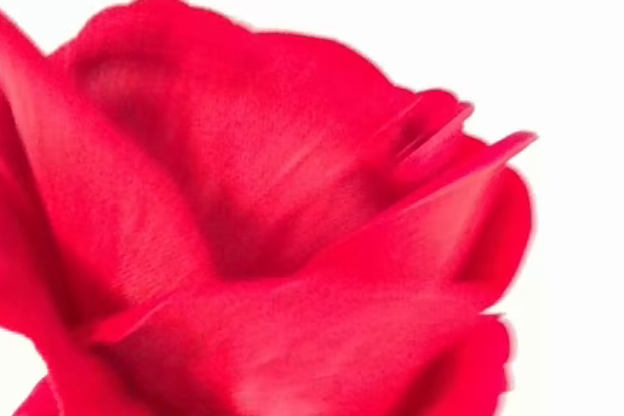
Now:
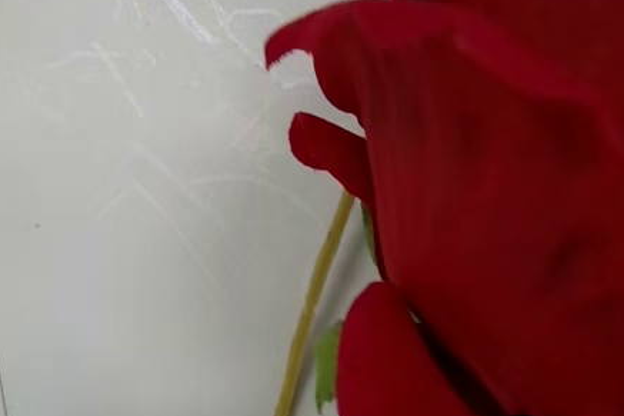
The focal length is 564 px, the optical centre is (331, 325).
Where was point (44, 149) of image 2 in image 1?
out of view
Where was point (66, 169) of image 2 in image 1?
out of view
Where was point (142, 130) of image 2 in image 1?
out of view
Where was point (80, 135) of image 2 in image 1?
out of view
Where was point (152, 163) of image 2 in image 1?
out of view
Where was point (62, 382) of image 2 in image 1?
out of view
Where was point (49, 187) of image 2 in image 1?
out of view
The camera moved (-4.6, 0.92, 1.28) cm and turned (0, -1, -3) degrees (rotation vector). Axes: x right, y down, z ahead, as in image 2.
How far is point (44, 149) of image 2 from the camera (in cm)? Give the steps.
In image 1: out of view, so can't triangulate
Depth ≈ 12.1 cm
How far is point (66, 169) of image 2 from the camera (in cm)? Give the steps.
In image 1: out of view, so can't triangulate
Depth ≈ 12.1 cm
